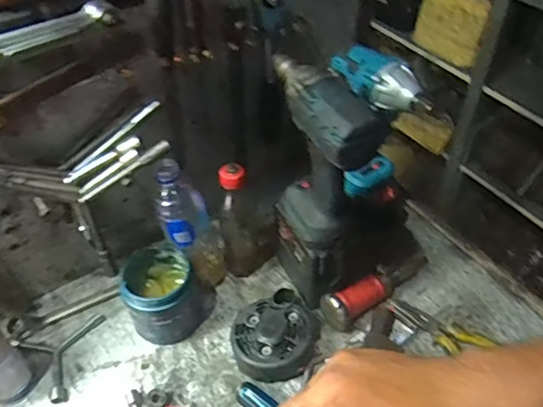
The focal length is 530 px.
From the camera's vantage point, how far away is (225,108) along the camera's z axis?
0.718m

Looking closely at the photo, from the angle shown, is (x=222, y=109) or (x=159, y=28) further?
(x=222, y=109)

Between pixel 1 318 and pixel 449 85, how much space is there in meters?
1.479

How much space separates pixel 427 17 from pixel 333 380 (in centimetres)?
152.2

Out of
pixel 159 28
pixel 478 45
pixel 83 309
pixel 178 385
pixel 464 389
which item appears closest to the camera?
pixel 464 389

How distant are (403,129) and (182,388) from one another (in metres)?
1.349

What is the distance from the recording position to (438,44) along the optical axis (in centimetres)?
162.1

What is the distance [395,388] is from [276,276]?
1.578ft

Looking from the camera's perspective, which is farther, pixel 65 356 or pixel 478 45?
pixel 478 45

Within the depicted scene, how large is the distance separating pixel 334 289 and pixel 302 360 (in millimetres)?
108

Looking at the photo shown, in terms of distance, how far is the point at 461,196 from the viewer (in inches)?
69.93

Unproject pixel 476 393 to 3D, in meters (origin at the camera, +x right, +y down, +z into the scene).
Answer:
(0.121, 0.112, 0.302)

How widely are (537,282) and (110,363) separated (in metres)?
1.555

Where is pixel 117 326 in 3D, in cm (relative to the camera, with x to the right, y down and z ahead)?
(-21.1, 17.0, 73.0)

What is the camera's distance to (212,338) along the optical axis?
710mm

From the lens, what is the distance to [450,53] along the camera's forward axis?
1598mm

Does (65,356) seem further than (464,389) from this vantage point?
Yes

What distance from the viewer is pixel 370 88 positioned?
626 millimetres

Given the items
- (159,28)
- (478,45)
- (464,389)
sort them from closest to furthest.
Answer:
(464,389), (159,28), (478,45)

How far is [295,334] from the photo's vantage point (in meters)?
0.670

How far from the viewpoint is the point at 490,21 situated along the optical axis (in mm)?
1429

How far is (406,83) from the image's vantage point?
613 mm

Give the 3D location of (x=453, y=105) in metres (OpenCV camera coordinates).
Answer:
(0.618, -0.330, 1.760)
